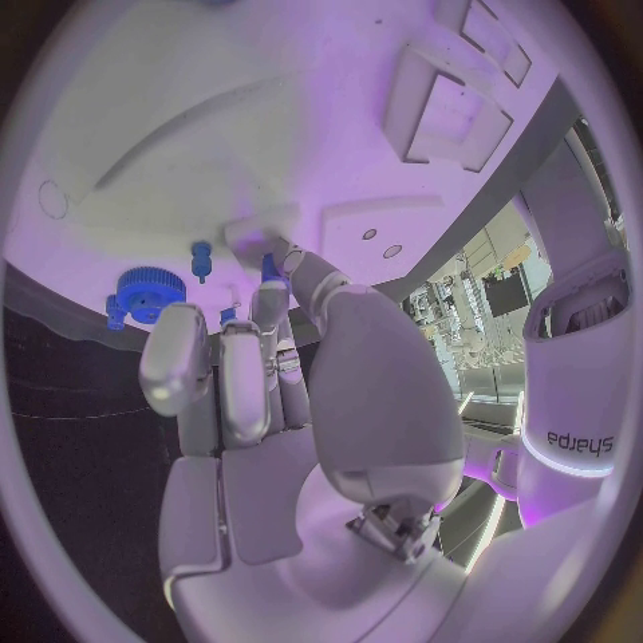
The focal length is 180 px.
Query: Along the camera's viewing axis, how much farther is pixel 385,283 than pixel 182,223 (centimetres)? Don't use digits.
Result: Twenty-two centimetres
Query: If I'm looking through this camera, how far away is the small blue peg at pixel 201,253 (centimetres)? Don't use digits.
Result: Ten centimetres
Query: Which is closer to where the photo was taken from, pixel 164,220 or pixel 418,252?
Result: Pixel 164,220
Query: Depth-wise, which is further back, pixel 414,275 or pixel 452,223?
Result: Pixel 414,275
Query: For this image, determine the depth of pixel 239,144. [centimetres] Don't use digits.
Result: Six centimetres
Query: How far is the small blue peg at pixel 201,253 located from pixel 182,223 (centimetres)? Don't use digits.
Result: Two centimetres
